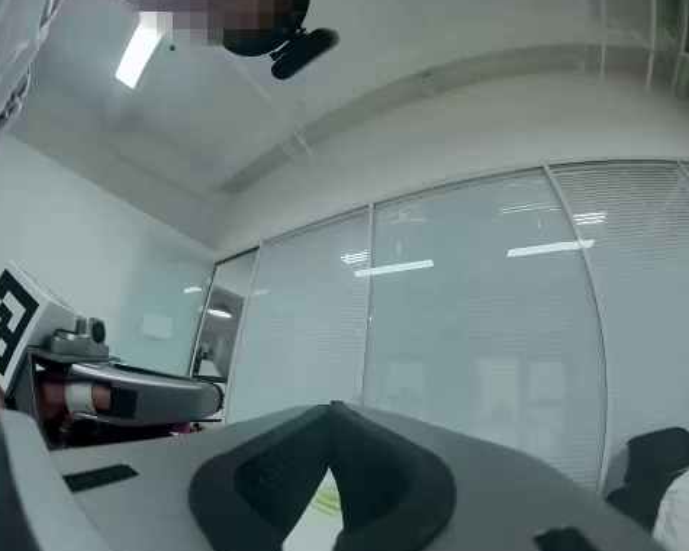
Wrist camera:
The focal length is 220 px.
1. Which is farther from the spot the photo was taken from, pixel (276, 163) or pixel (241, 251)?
Pixel (276, 163).
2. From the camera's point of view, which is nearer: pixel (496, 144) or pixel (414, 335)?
Pixel (414, 335).
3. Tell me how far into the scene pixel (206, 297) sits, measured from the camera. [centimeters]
215cm.
